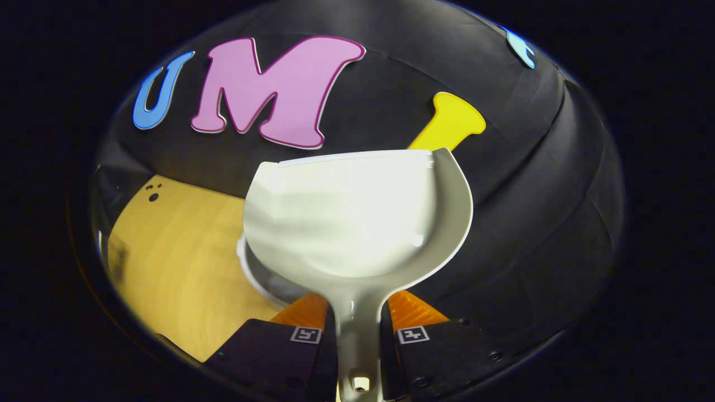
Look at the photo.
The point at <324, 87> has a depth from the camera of 19.5 cm.
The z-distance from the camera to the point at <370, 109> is 22.5 cm.
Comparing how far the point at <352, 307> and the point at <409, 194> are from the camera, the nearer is the point at <352, 307>.
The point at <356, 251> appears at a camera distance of 14.7 cm.
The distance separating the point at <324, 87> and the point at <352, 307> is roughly 28.2 cm.
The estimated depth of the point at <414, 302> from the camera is 9.7 cm.
